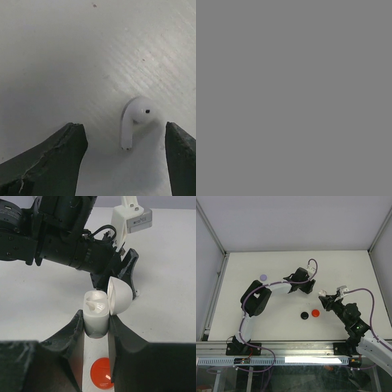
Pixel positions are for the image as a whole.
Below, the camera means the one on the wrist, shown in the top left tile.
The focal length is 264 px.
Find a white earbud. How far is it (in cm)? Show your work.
Location: (134, 120)
Opposite edges: (119, 137), (149, 99)
Size in the image = √((149 − 119)² + (137 − 99)²) = 48 px
Actual size ≈ 2.8 cm
Depth = focal length × actual size / size in the image = 264 × 2.8 / 48 = 15.4 cm
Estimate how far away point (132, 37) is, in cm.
15.3
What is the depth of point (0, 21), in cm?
14.3
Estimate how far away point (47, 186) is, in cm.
8.9
